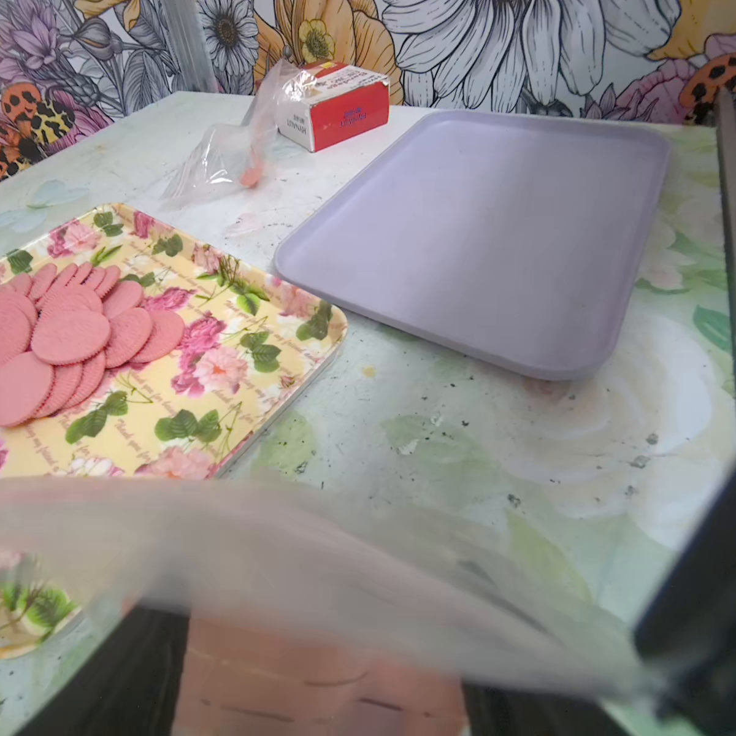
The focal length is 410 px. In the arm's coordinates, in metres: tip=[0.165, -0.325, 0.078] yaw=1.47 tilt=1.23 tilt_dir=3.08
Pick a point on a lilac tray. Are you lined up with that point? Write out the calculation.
Lilac tray: pixel (479, 241)
Spot straight below the gripper: (350, 654)
Offset right in the picture: about 0.106 m
Offset up in the picture: about 0.236 m
Picture right, in the arm's axes = (cos(yaw), sin(yaw)) = (cos(1.47), sin(1.47)) = (0.101, 0.995)
Picture up, in the arm's axes = (-sin(yaw), cos(yaw)) = (-0.995, 0.101)
Move = offset right * picture right + offset up * picture up = 0.106 * (0.101, 0.995) + 0.236 * (-0.995, 0.101) = (-0.224, 0.129) m
Target = tip + move = (0.165, -0.325) + (-0.224, 0.129) = (-0.059, -0.196) m
Distance to move = sqrt((-0.224)^2 + 0.129^2) = 0.258 m
Lined up (within 0.02 m)? 0.258 >= 0.02, so no
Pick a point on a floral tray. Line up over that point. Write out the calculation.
Floral tray: pixel (168, 420)
Spot straight below the gripper: (350, 654)
Offset right in the picture: about -0.096 m
Offset up in the picture: about 0.103 m
Picture right, in the arm's axes = (cos(yaw), sin(yaw)) = (cos(1.47), sin(1.47)) = (0.101, 0.995)
Picture up, in the arm's axes = (-sin(yaw), cos(yaw)) = (-0.995, 0.101)
Move = offset right * picture right + offset up * picture up = -0.096 * (0.101, 0.995) + 0.103 * (-0.995, 0.101) = (-0.112, -0.085) m
Target = tip + move = (0.165, -0.325) + (-0.112, -0.085) = (0.053, -0.410) m
Distance to move = sqrt((-0.112)^2 + (-0.085)^2) = 0.141 m
Lined up before moving (within 0.02 m)? 0.141 >= 0.02, so no
